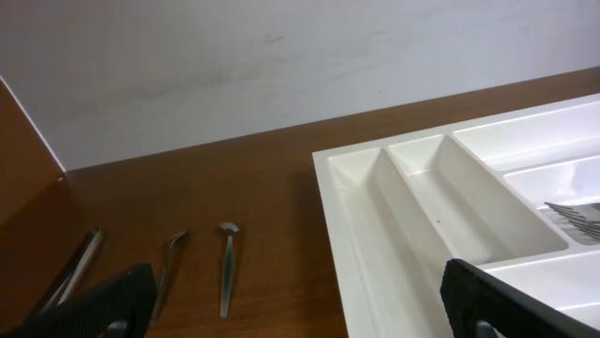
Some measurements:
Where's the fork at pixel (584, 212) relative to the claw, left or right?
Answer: right
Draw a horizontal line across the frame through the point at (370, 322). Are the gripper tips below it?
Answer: No.
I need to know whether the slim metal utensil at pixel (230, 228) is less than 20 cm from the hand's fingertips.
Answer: No.
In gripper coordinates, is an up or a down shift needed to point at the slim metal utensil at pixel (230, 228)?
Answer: Shift down.
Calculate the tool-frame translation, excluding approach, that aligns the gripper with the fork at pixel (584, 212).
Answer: Move the gripper 11.2 in to the right and 3.9 in down.
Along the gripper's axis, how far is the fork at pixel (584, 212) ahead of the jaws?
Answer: 7.2 in ahead.
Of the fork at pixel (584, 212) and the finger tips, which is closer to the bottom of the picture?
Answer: The finger tips are nearer the bottom of the picture than the fork at pixel (584, 212).
